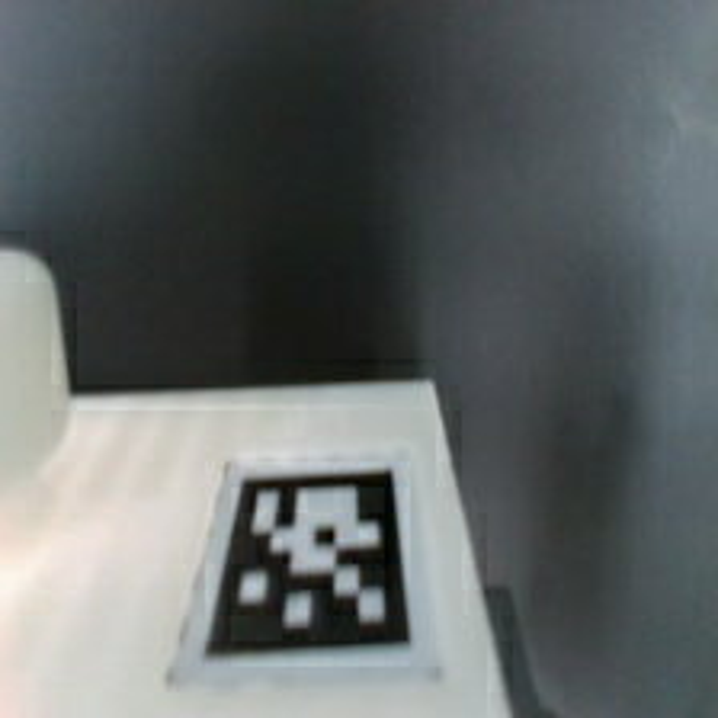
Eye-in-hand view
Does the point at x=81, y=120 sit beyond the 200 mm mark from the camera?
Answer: Nope.
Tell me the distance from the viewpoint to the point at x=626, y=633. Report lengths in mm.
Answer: Depth: 106 mm.
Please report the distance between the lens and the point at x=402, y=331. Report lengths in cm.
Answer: It's about 9.2 cm away.
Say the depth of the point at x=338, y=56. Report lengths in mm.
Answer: Looks like 84 mm.
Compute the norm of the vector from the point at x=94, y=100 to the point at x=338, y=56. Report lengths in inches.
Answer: 1.6 in or so.
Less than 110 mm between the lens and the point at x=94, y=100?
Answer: Yep.
